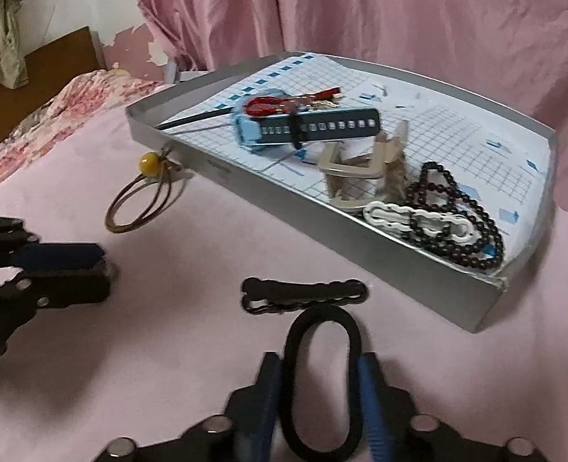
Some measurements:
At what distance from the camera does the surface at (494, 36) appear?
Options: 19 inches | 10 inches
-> 19 inches
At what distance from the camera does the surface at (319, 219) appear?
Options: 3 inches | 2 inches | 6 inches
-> 6 inches
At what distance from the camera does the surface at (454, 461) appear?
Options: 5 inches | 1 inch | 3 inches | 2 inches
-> 2 inches
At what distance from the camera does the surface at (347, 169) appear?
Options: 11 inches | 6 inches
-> 6 inches
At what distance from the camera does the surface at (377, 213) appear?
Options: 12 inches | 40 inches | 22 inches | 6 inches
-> 6 inches
